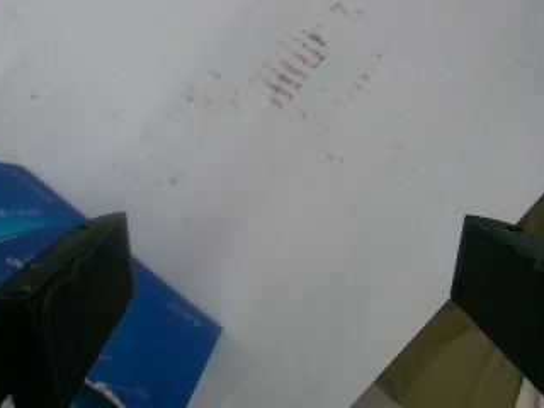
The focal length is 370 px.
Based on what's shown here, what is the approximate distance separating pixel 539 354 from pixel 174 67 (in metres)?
0.33

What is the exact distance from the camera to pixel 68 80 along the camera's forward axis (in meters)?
0.33

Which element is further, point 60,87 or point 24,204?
point 60,87

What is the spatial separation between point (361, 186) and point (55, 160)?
0.28m

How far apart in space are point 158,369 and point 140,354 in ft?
0.05

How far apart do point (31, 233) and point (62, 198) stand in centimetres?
9.9

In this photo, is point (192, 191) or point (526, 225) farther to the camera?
point (526, 225)

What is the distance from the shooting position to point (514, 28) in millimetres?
326

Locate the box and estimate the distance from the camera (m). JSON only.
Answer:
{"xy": [22, 230], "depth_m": 0.241}

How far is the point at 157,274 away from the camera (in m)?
0.34

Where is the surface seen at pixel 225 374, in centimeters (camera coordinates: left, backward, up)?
(4.4, -34.0, -15.9)

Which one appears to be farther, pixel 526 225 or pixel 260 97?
pixel 526 225

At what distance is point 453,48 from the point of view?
0.33 meters

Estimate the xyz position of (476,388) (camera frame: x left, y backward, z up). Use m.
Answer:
(-0.221, -0.407, -0.200)

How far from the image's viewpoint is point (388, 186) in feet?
1.09

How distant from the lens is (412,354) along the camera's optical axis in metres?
0.45

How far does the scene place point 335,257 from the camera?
33.4 cm

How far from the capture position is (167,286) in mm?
331
